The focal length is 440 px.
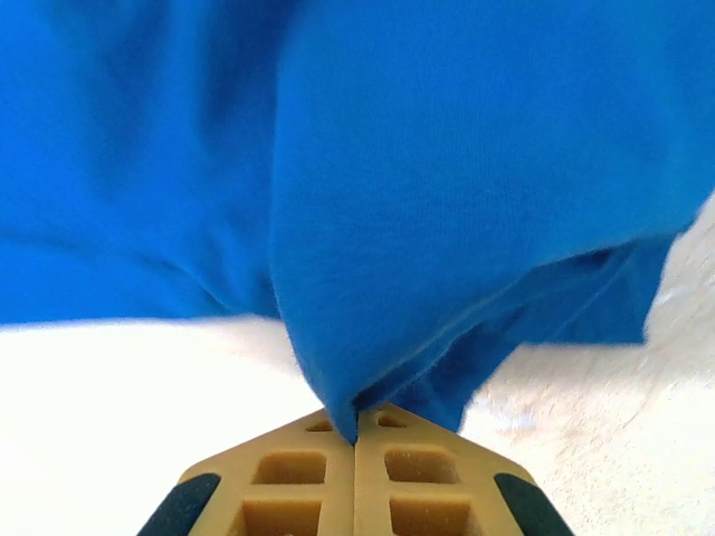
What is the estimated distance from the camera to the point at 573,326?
13.1 cm

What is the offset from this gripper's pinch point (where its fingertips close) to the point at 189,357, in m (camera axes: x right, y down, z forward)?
(-0.054, -0.004, 0.048)

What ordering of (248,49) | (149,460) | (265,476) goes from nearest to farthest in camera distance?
(265,476), (248,49), (149,460)

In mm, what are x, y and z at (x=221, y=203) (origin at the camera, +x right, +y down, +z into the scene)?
(-39, -18, 129)

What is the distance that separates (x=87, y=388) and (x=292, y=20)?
0.131 meters

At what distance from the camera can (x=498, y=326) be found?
0.417ft

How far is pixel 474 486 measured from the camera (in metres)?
0.061

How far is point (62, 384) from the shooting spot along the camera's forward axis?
146 mm

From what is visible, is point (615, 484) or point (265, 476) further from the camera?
point (615, 484)

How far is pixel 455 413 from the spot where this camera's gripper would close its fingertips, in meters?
0.052

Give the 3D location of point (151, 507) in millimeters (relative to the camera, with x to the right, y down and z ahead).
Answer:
(-69, 82, 147)

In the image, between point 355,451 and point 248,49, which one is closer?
point 355,451

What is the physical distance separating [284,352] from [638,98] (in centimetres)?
11.7

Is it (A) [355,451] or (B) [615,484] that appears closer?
(A) [355,451]

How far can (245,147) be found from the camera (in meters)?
0.127

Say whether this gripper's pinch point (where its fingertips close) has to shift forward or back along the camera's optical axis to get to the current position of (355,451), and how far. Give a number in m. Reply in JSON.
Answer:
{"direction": "back", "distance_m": 0.023}

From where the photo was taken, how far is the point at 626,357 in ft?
0.437

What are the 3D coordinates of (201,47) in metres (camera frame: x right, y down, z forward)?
(-0.041, -0.059, 0.118)

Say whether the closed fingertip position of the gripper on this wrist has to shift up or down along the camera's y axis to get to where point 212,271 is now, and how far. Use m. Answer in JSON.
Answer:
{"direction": "up", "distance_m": 0.032}

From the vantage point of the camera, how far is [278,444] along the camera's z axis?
73mm

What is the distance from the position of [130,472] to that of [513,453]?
0.126 m

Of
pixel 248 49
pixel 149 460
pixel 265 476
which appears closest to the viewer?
pixel 265 476

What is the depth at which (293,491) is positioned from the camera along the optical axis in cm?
6.0

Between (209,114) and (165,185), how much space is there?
2.5 cm

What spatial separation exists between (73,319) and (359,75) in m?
0.118

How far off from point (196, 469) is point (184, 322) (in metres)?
0.082

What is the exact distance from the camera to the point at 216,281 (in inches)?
5.19
